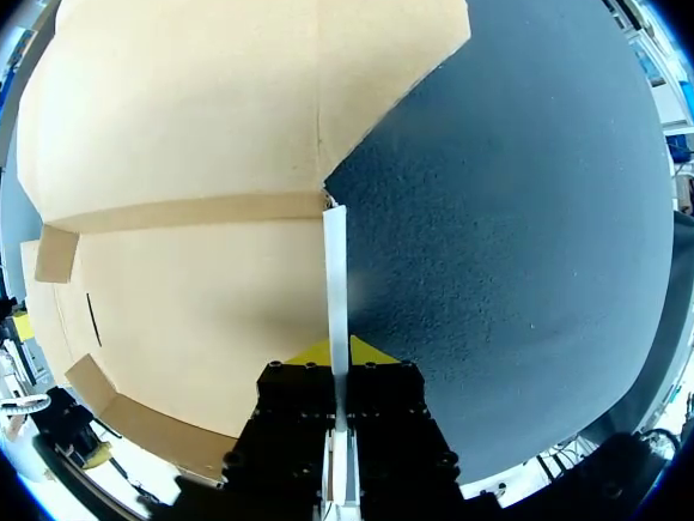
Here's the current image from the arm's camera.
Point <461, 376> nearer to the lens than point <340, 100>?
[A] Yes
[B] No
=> B
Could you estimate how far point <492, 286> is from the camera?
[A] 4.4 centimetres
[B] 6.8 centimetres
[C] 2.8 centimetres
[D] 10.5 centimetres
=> D
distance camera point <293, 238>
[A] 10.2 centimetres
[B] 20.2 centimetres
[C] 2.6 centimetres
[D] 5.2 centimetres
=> A
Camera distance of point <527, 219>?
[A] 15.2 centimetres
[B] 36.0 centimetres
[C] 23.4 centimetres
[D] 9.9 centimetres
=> D
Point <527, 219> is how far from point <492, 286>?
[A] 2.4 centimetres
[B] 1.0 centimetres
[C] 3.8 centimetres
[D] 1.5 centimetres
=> C
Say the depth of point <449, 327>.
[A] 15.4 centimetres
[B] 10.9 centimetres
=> B
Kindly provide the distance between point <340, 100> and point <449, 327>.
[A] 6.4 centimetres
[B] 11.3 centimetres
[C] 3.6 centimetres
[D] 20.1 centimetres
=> B
